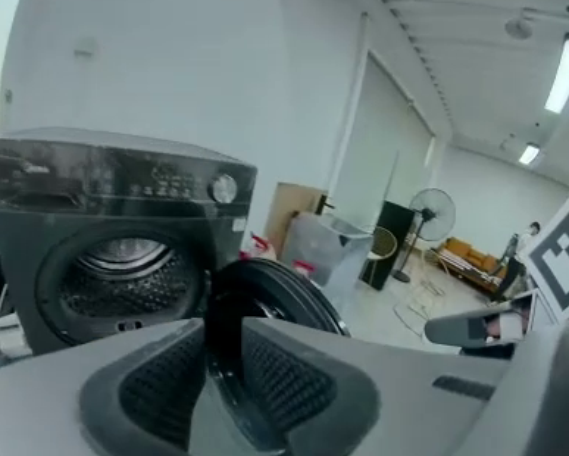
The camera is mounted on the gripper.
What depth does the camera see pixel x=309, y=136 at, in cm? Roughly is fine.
Roughly 167 centimeters.
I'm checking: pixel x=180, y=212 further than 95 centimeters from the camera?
nope
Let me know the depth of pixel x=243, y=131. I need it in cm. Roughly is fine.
I'd estimate 127 centimeters.
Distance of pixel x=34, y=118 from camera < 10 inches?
nope
